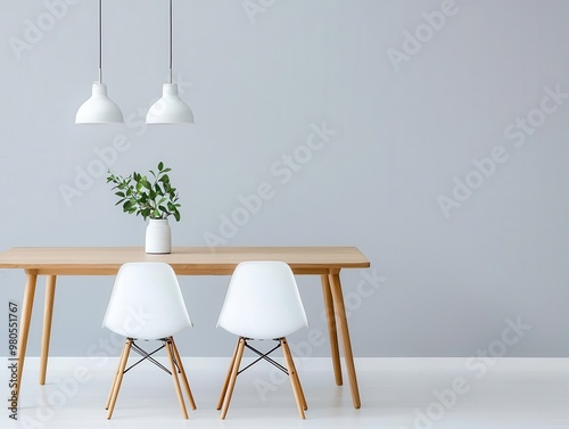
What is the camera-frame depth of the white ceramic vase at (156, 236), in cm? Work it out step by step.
Edges: (158, 219), (158, 254)
Physical size across the view ~ 18.6 cm
Size in the image = 254 - 219 = 35 px
Focal length ~ 860 px
Depth = focal length * physical size / size in the image = 860 * 18.6 / 35 = 457.0 cm
